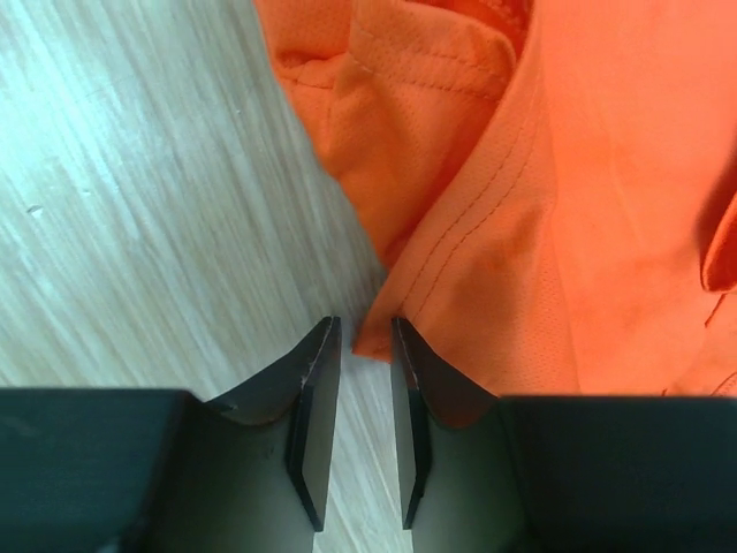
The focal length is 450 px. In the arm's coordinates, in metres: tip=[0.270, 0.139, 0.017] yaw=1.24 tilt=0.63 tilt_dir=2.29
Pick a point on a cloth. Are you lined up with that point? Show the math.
Cloth: at (533, 161)
Where the gripper would land if it went straight down: (361, 330)
Gap right in the picture ≈ 0.036 m
Gap up in the picture ≈ 0.057 m
Picture right, in the arm's axes = (cos(yaw), sin(yaw)) = (cos(1.24), sin(1.24)) = (0.325, 0.946)
Picture up, in the arm's axes = (-sin(yaw), cos(yaw)) = (-0.946, 0.325)
Move = gap right × picture right + gap up × picture up = 0.036 × (0.325, 0.946) + 0.057 × (-0.946, 0.325) = (-0.042, 0.053) m
Goal = tip + move = (0.270, 0.139) + (-0.042, 0.053) = (0.228, 0.192) m
Length of the move = √((-0.042)² + 0.053²) = 0.068 m
Lined up (within 0.02 m)? 0.068 ≥ 0.02, so no
